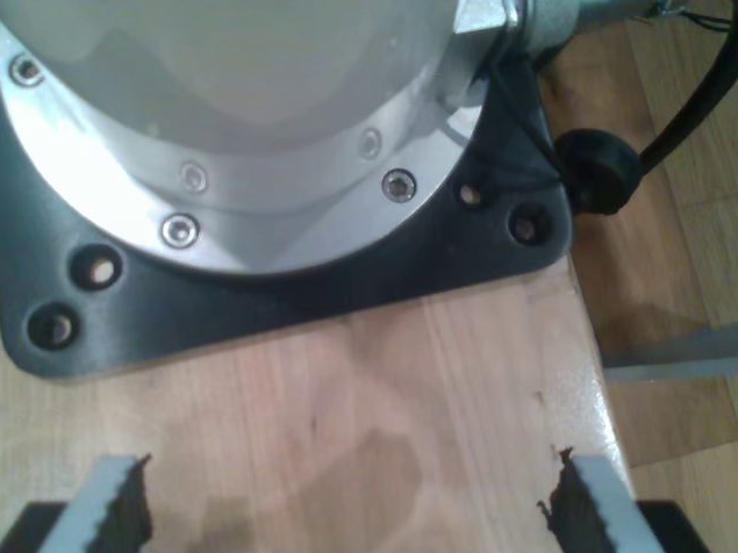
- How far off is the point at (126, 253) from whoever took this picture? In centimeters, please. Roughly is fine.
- The depth is 17 centimeters.
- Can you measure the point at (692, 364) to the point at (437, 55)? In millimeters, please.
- Approximately 499 millimeters.
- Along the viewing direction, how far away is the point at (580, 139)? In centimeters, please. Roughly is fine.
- About 19 centimeters.
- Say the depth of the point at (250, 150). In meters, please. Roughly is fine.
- Looks like 0.10 meters.
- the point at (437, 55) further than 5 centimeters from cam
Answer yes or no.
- Yes.
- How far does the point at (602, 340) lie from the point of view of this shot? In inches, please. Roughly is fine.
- Somewhere near 38 inches.
